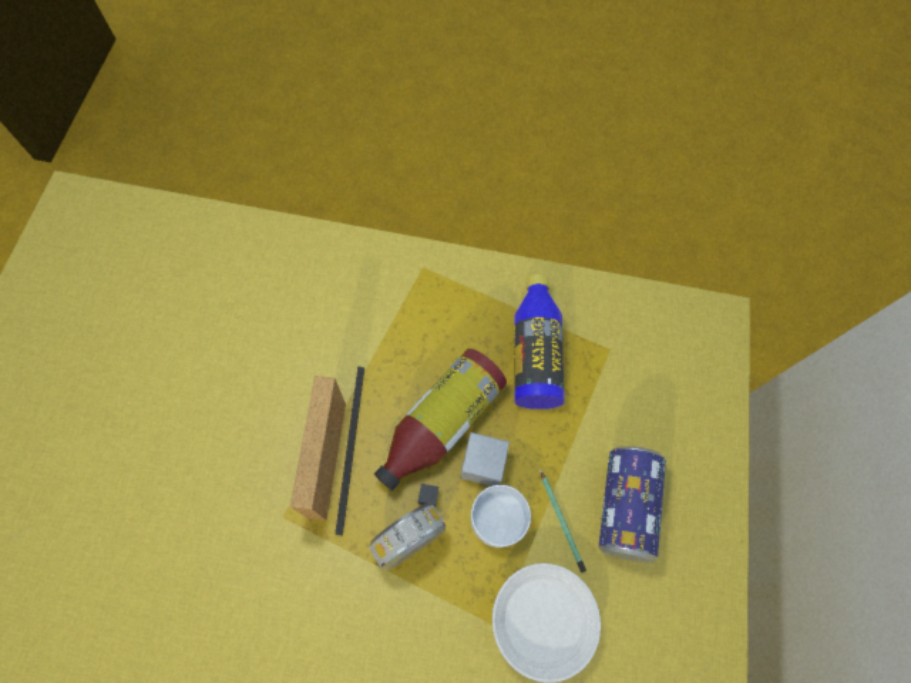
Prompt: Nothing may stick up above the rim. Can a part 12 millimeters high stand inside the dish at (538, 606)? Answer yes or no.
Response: Yes

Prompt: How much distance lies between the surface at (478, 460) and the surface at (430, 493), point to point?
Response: About 71 millimeters

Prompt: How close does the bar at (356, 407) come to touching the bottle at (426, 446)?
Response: About 37 millimeters

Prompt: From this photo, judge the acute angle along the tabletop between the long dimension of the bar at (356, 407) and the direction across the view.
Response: About 86 degrees

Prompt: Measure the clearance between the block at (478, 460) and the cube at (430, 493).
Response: About 29 millimeters

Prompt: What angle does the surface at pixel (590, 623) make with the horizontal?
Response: About 57 degrees

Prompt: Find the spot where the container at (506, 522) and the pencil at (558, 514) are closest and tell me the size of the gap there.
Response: About 35 millimeters

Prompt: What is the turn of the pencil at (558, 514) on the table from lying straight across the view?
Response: About 69 degrees

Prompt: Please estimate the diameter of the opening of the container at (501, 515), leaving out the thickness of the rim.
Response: About 66 millimeters

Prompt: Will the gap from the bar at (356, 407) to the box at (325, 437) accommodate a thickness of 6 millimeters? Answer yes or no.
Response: Yes

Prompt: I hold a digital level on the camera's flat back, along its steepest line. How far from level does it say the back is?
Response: About 22 degrees

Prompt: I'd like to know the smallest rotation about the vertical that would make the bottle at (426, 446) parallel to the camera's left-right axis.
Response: About 50 degrees

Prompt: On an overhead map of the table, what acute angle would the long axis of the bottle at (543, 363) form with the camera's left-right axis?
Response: About 88 degrees

